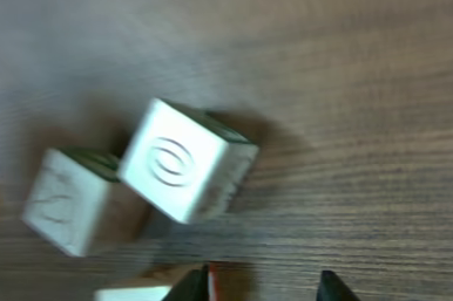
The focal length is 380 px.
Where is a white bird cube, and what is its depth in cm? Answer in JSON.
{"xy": [85, 212], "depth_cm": 13.2}
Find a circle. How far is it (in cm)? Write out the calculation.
Location: (170, 159)
Edges: (165, 184), (175, 142)
Size in pixels = √((175 - 165)² + (184 - 142)²) = 43 px
Actual size ≈ 1.4 cm
Distance from the camera = focal length × actual size / size in pixels = 380 × 1.4 / 43 = 12.4 cm
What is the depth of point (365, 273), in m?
0.129
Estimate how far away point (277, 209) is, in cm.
14.0
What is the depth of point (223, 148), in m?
0.117
